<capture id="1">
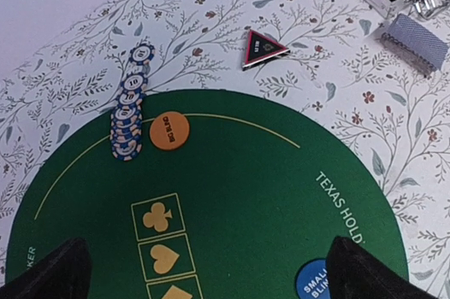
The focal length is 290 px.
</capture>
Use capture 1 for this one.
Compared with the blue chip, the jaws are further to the left in the image.
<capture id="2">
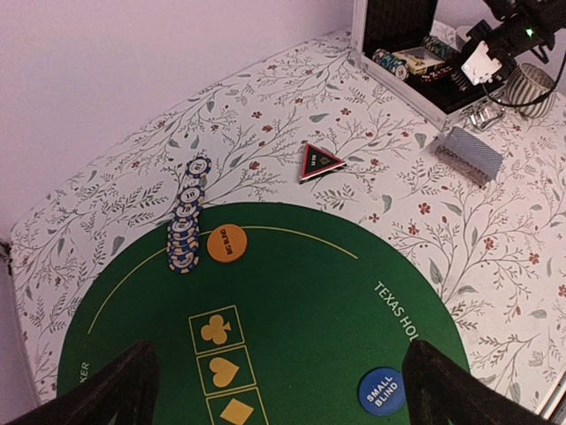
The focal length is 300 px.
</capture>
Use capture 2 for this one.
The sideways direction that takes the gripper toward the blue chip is right.
